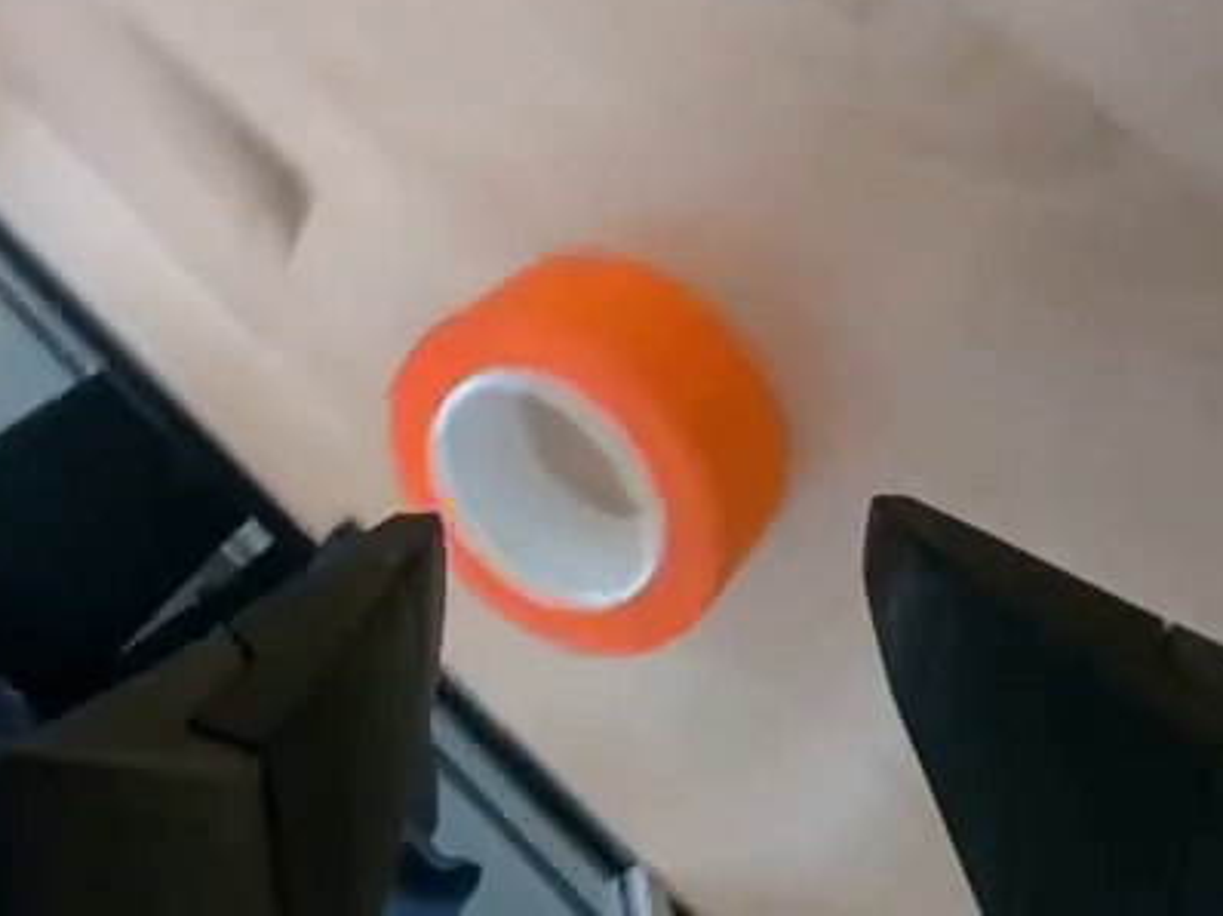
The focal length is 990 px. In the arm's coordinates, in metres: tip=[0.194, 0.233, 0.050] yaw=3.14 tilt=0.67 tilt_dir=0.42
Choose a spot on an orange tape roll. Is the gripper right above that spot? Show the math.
Orange tape roll: pixel (585, 407)
Where the gripper would land: (832, 338)
Error right in the picture ≈ -0.026 m
Error up in the picture ≈ -0.010 m
Picture right, in the arm's axes = (cos(yaw), sin(yaw)) = (cos(3.14), sin(3.14)) = (-1.000, 0.002)
Picture up, in the arm's axes = (-sin(yaw), cos(yaw)) = (-0.002, -1.000)
Move = error right * picture right + error up * picture up = -0.026 * (-1.000, 0.002) + (-0.010) * (-0.002, -1.000) = (0.026, 0.010) m
New position = tip + move = (0.194, 0.233) + (0.026, 0.010) = (0.220, 0.243) m
Length of the move = sqrt(0.026^2 + 0.010^2) = 0.028 m
Lined up (within 0.02 m)? 0.028 >= 0.02, so no
